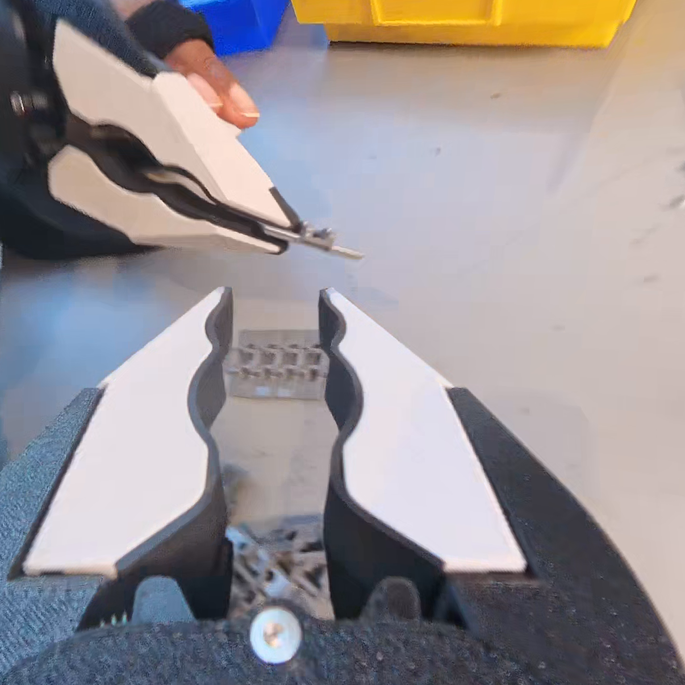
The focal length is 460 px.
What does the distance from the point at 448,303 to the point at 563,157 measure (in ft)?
0.340

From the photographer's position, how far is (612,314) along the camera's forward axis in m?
0.214

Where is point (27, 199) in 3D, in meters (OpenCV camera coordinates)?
(-0.139, -0.063, 0.182)

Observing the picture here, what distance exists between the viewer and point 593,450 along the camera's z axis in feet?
0.625

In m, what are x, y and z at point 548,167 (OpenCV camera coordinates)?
(0.104, -0.092, 0.257)

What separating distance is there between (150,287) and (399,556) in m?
0.259

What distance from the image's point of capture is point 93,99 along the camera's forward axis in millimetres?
151

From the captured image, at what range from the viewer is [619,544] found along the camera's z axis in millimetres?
175

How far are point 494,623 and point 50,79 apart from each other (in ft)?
0.684

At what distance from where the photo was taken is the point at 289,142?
0.313m

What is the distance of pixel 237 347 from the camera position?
0.244m

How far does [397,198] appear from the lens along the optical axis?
0.883 feet

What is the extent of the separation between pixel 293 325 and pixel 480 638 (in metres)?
0.197

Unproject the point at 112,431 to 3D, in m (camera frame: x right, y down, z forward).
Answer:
(-0.043, 0.016, 0.078)

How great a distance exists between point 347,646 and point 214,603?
0.155m

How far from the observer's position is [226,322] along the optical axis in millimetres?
123

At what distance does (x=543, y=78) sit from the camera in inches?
11.32
